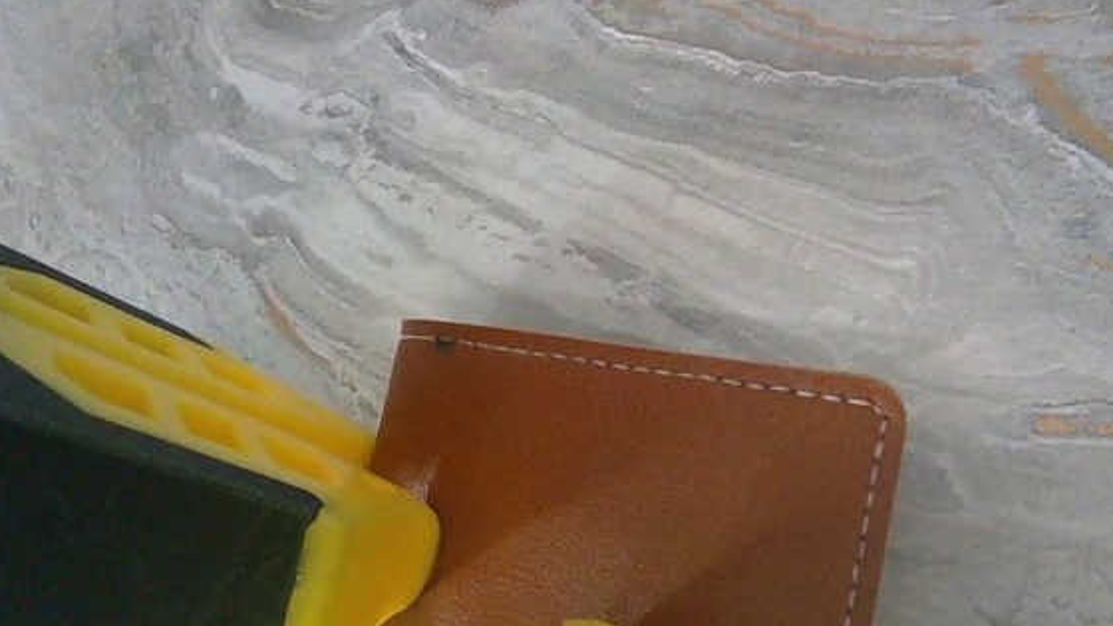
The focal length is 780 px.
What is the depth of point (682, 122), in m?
0.124
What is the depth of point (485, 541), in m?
0.108
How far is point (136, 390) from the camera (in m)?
0.082
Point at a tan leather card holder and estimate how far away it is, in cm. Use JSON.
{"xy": [684, 501], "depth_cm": 9.7}
